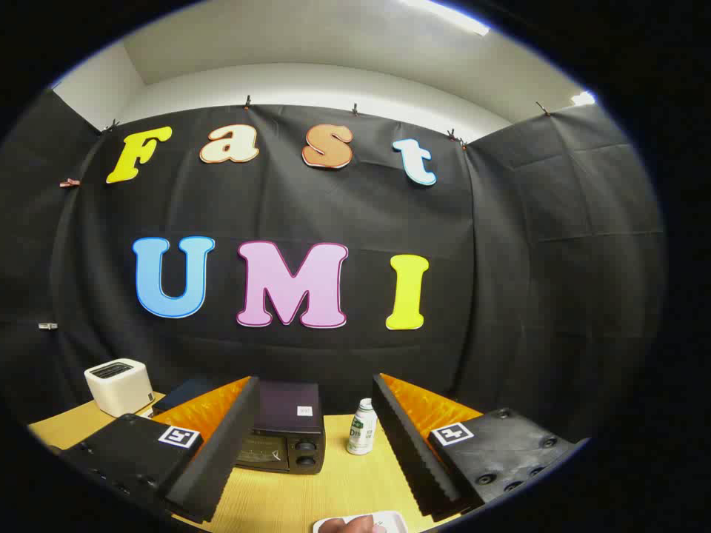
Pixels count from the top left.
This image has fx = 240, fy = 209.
1. Which is at less depth: the spot at (207, 431) or the spot at (483, 404)?
the spot at (207, 431)
2. Identify whichever of the spot at (383, 229) and the spot at (214, 339) lies farther from the camera.
the spot at (383, 229)
3. Depth of the spot at (218, 282) from the viewer?
68.0 centimeters
4. The spot at (340, 332) or the spot at (452, 134): which one is nearer the camera?
the spot at (340, 332)
